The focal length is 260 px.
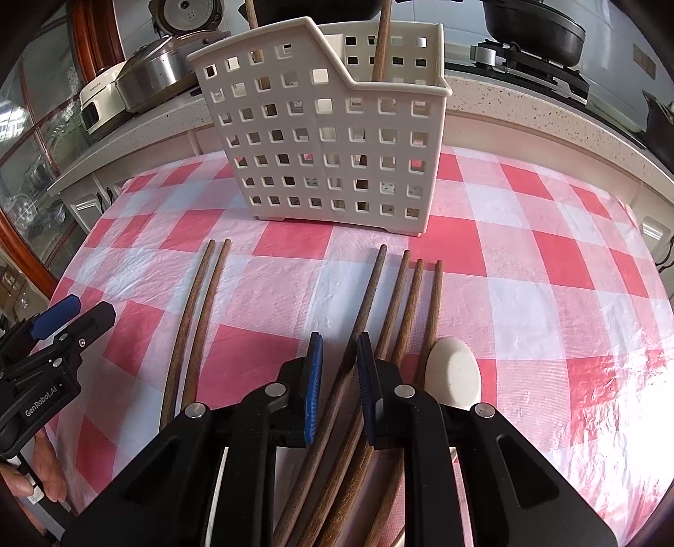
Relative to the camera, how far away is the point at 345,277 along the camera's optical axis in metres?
0.167

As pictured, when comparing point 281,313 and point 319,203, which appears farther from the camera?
point 319,203

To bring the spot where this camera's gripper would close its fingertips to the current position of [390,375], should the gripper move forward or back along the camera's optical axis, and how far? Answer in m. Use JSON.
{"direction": "back", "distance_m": 0.044}

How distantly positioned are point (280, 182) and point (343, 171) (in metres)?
0.048

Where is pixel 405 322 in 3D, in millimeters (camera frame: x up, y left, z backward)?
(-25, -37, -141)

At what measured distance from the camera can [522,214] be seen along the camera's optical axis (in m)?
0.189

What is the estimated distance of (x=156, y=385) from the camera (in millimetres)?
130

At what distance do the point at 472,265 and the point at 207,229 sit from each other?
0.223 metres

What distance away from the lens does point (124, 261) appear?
211 millimetres

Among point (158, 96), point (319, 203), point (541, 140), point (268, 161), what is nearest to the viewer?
point (268, 161)

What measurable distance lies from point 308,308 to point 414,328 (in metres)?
0.064

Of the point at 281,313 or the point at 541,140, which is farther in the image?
the point at 541,140

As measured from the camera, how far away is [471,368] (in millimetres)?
107

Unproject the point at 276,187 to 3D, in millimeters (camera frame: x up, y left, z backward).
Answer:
(66, 45, -176)

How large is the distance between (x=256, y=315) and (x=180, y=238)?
13.2 cm

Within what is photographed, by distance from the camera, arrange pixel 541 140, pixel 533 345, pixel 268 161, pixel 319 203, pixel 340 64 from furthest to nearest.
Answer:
pixel 541 140
pixel 319 203
pixel 268 161
pixel 533 345
pixel 340 64

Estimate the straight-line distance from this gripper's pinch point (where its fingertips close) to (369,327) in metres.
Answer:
0.023

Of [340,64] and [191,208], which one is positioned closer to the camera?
[340,64]

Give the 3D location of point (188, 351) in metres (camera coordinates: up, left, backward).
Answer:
(-0.048, 0.098, -0.144)

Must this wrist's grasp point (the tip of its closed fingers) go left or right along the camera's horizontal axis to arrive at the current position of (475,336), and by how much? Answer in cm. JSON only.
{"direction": "right", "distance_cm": 7.8}

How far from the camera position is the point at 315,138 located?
0.448 feet

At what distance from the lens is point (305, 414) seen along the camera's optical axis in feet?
0.231

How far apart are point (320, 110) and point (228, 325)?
0.460 ft

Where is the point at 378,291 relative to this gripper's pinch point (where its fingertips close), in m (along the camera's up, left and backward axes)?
(0.028, -0.023, -0.029)

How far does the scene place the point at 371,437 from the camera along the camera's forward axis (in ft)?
0.211

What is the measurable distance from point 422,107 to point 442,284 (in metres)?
0.106

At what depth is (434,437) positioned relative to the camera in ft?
0.178
